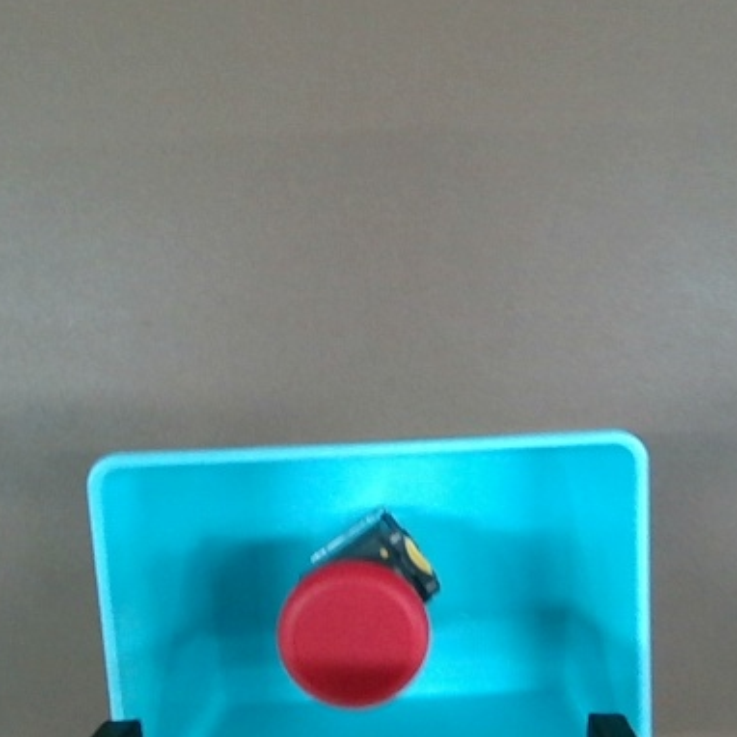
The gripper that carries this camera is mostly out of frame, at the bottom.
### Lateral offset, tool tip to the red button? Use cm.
left: 0.6 cm

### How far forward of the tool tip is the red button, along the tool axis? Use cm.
2.5 cm

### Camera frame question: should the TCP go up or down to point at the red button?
up

